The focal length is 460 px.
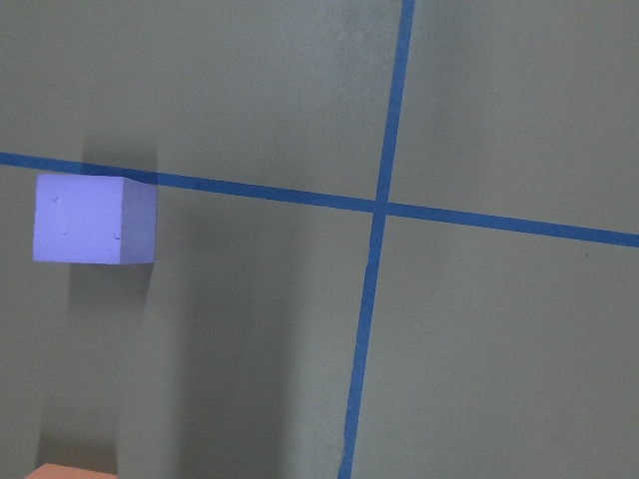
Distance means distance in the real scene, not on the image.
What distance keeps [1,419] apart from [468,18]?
497 millimetres

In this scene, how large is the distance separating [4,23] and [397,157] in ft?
1.126

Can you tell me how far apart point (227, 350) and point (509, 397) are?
22.6 centimetres

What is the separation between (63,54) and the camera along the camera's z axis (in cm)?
37.7

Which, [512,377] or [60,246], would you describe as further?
[512,377]

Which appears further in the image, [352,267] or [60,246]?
[352,267]

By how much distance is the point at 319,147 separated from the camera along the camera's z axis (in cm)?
37.0

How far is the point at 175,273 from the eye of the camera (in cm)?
37.1

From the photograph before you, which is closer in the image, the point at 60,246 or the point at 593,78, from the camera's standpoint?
the point at 60,246

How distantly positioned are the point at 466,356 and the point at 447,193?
0.130 m

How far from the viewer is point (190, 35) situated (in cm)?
37.5

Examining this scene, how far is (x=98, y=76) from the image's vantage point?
37.6 centimetres

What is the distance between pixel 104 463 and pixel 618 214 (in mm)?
454

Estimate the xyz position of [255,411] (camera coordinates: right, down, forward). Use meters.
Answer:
(-0.051, 0.138, 0.366)

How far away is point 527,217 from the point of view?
1.194 feet

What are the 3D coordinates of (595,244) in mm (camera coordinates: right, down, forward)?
(217, 6, 362)

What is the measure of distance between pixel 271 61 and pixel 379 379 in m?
0.270

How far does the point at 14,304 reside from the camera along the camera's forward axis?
1.225 ft

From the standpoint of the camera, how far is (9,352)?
1.222 feet

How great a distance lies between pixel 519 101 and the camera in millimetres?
366

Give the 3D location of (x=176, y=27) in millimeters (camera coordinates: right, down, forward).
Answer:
(-117, -172, 375)
